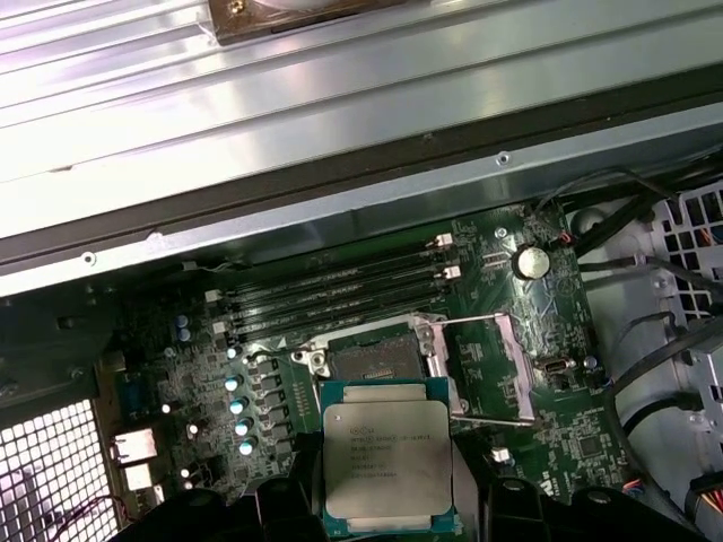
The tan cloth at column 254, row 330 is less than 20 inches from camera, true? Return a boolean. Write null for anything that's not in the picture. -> null
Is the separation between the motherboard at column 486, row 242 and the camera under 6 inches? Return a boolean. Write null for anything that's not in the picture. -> false
